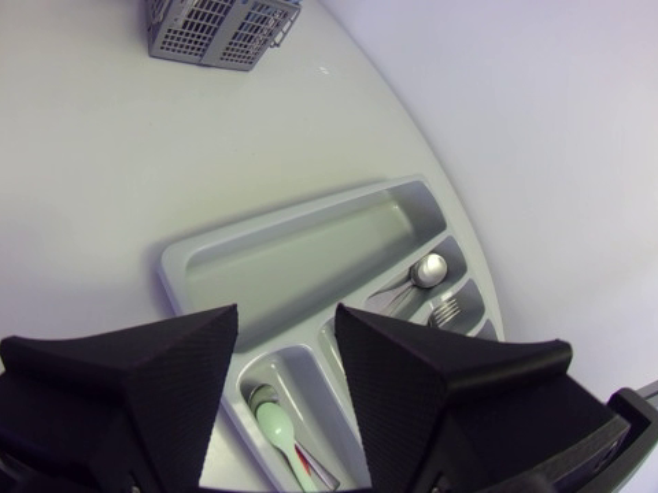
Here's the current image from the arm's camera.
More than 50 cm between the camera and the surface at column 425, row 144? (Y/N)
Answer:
Y.
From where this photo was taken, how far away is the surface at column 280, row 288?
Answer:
It's 26.1 cm away.
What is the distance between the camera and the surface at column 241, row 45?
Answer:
It's about 30.5 cm away.
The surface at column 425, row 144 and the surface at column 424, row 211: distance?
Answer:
Best guess: 31.4 cm.
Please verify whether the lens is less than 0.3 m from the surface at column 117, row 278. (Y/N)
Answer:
Y.
